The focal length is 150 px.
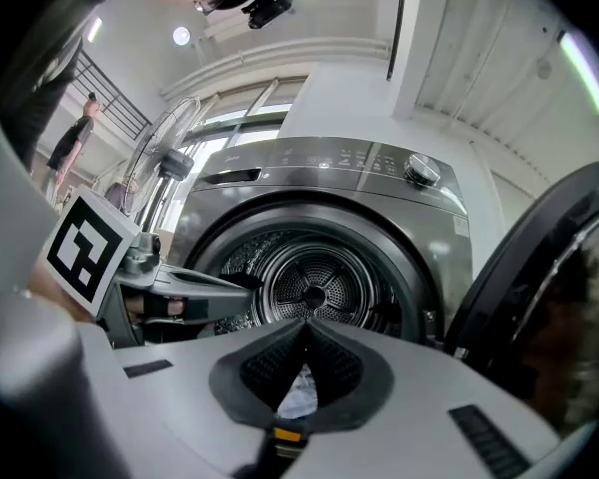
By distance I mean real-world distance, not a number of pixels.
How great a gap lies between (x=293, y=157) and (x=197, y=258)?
262 mm

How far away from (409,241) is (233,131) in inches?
107.86

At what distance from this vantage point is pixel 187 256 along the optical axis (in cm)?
25.8

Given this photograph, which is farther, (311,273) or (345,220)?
(311,273)

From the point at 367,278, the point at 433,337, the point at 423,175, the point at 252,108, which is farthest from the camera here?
the point at 252,108

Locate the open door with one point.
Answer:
(553, 317)

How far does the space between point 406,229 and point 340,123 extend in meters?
1.61

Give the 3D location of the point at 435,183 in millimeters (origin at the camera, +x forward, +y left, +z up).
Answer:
(198, -236, 100)

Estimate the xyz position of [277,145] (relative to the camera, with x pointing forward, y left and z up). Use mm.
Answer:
(273, 45, 188)

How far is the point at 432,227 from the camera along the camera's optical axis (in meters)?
0.18

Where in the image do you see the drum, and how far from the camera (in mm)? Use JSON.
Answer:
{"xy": [313, 289], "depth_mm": 653}

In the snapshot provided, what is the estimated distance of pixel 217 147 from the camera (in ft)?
6.63

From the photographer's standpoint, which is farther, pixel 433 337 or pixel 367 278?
pixel 367 278

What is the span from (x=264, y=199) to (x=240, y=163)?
0.12 m

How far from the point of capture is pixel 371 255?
0.20 metres

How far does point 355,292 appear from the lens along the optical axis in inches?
24.28

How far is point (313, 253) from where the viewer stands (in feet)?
2.25

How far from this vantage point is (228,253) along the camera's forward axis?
258 millimetres

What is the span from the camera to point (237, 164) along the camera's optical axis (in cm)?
28.5
